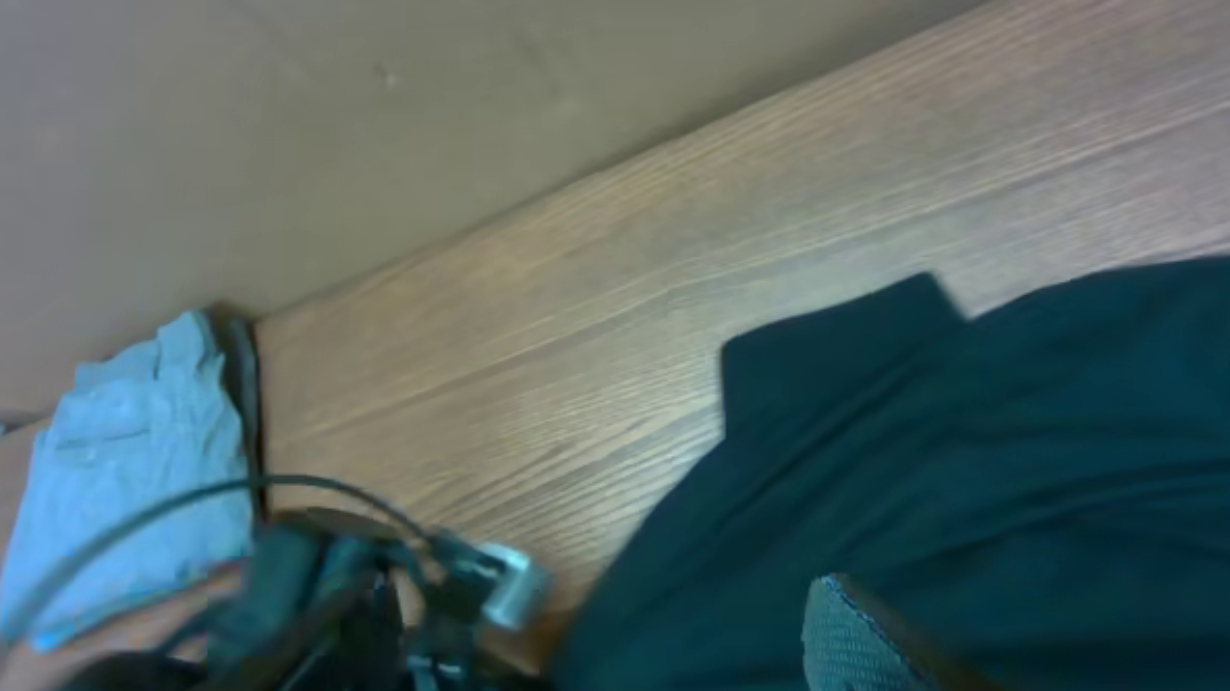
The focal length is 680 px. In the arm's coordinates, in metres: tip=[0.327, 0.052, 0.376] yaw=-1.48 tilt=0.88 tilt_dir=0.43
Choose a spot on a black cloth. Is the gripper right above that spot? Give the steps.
Black cloth: pixel (1004, 461)
Spot straight below the gripper: (829, 632)
Error right in the picture ≈ 0.113 m
Error up in the picture ≈ 0.097 m
Picture right, in the arm's axes = (cos(yaw), sin(yaw)) = (cos(-1.48), sin(-1.48)) = (0.091, -0.996)
Picture up, in the arm's axes = (-sin(yaw), cos(yaw)) = (0.996, 0.091)
Move = error right × picture right + error up × picture up = 0.113 × (0.091, -0.996) + 0.097 × (0.996, 0.091) = (0.107, -0.104) m
Target = tip + move = (0.327, 0.052) + (0.107, -0.104) = (0.434, -0.052) m
Length of the move = √(0.107² + (-0.104)²) = 0.149 m
Lined up (within 0.02 m)? 0.149 ≥ 0.02, so no
